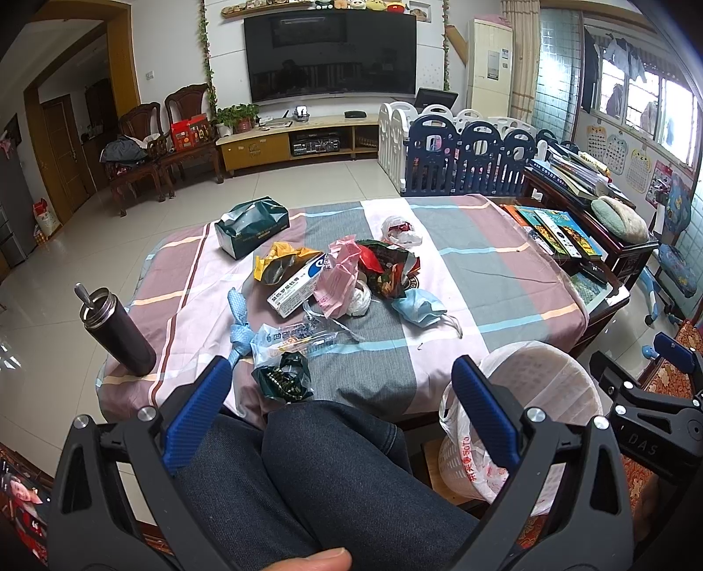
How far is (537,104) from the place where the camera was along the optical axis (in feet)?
6.232

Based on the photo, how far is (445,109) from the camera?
200.3 centimetres

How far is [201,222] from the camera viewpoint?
1750mm

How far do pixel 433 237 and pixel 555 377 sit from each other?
407 millimetres

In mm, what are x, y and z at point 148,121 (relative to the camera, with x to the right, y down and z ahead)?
(-2024, -1703, 1923)

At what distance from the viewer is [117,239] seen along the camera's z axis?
173.9 cm

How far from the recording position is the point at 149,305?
47.3 centimetres

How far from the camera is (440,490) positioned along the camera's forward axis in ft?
1.361

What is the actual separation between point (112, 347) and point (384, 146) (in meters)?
2.244

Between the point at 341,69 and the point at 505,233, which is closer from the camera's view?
the point at 505,233

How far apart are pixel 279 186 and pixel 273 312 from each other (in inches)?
72.15

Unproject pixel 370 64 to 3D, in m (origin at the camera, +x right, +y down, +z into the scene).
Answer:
(0.294, -2.150, 2.007)

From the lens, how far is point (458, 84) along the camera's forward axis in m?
2.228

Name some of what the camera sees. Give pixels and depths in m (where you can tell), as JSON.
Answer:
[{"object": "cloth-covered table", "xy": [483, 280], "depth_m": 0.485}, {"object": "white medicine box", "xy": [299, 285], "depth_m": 0.445}, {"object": "dark thermos", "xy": [117, 330], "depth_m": 0.289}, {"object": "dark green wrapper", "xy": [284, 378], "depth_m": 0.319}, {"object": "clear wrapper", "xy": [290, 341]}, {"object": "green tissue pack", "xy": [253, 225], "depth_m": 0.560}]

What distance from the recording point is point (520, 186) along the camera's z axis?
173.4 centimetres

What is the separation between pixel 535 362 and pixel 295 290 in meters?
0.434

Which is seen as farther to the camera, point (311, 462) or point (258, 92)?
point (258, 92)

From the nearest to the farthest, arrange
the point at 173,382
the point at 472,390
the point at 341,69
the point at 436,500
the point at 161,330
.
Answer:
the point at 472,390, the point at 436,500, the point at 173,382, the point at 161,330, the point at 341,69
